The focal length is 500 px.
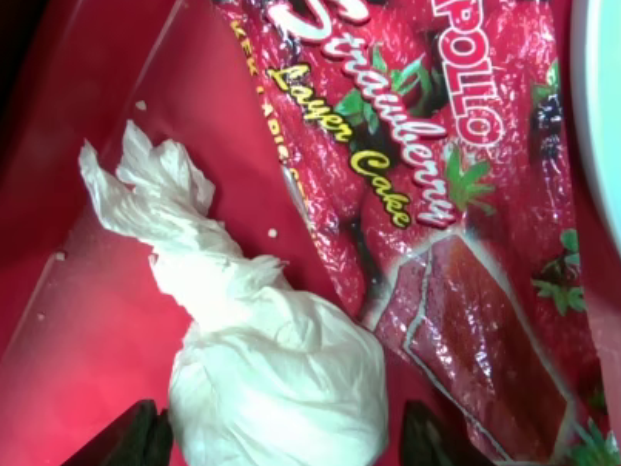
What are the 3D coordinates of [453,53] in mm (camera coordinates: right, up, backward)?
(25, 32, -91)

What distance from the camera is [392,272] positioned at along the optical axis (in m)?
0.101

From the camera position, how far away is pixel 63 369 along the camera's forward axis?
0.373 ft

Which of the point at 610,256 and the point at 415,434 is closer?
the point at 415,434

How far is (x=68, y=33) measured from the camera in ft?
0.268

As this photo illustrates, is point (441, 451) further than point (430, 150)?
No

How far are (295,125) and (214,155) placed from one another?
19 millimetres

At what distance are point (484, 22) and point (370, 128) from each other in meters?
0.026

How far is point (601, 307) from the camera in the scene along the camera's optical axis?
11.5 cm

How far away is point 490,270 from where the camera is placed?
10.3cm

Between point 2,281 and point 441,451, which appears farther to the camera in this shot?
point 2,281

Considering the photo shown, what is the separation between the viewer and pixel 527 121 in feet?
0.298

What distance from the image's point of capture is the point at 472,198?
9.9 cm

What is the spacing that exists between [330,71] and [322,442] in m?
0.067

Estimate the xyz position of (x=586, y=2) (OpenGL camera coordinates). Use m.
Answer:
(0.044, 0.037, -0.083)

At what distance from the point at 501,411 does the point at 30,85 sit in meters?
0.113

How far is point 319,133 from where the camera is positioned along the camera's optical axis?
93 millimetres

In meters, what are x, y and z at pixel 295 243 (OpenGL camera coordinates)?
(-0.003, -0.002, -0.108)

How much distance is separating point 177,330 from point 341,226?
45 millimetres

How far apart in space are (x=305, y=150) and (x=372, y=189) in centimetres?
1.5

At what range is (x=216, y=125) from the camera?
10.0 centimetres
